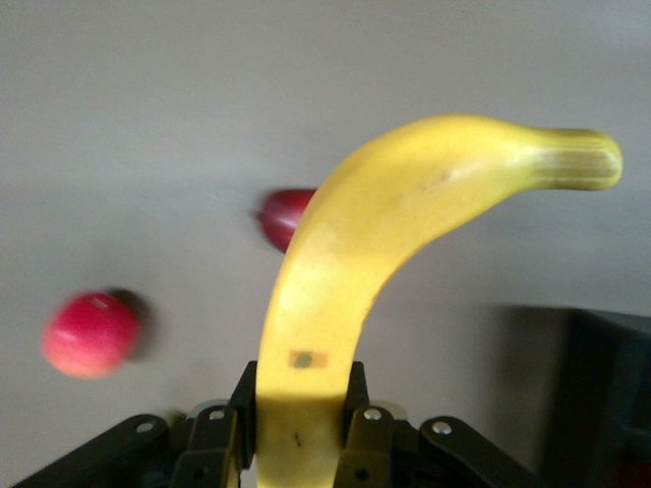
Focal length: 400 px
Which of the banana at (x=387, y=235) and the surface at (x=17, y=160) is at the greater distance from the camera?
surface at (x=17, y=160)
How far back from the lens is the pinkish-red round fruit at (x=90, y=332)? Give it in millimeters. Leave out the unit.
351
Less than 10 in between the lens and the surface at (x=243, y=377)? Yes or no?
Yes
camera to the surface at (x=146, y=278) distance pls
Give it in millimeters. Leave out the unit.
404
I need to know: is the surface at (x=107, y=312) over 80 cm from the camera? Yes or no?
No
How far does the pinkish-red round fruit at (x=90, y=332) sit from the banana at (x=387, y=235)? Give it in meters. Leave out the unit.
0.341
